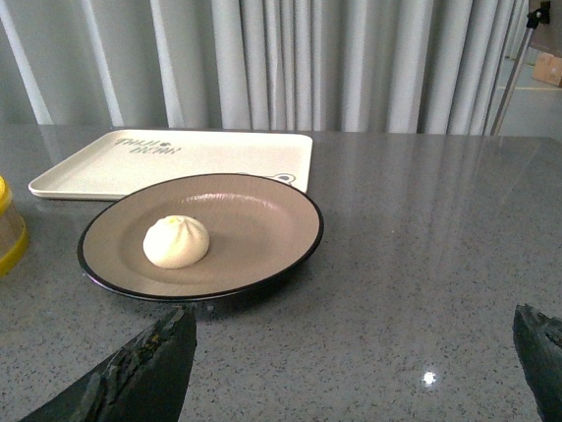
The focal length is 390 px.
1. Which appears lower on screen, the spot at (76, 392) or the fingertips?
the spot at (76, 392)
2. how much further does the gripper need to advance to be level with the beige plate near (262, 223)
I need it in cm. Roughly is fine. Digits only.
29
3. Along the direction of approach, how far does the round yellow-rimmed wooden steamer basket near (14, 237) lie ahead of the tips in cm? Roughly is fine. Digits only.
26
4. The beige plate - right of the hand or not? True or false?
false
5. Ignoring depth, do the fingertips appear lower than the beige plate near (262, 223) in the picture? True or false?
true
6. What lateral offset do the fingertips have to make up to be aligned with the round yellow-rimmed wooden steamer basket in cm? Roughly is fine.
left: 32
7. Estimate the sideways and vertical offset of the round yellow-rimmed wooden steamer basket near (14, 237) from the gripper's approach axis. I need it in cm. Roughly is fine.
left: 32, down: 14
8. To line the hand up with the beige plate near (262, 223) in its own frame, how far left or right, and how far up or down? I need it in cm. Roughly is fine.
left: 7, down: 14
